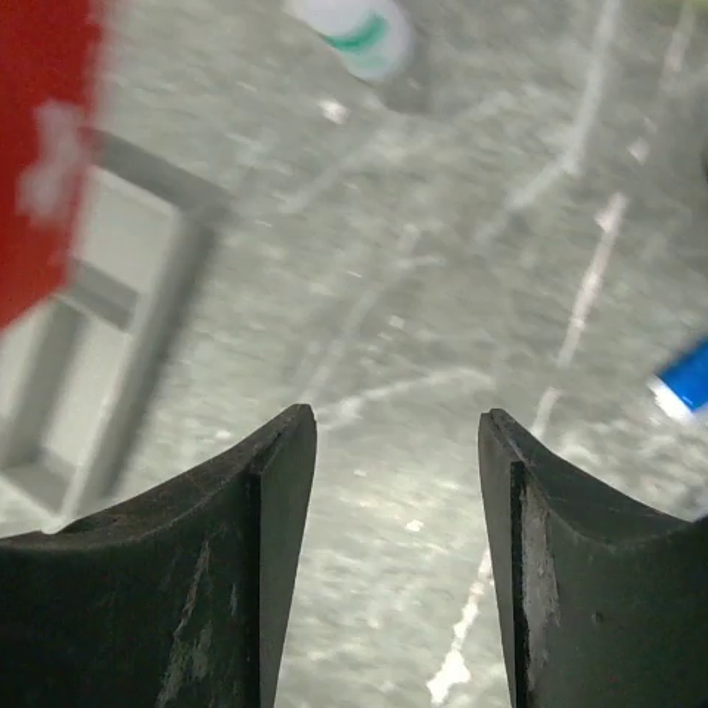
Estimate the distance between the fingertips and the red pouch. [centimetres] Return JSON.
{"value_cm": 12.0}

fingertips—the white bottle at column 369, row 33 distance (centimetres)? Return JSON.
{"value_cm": 23.3}

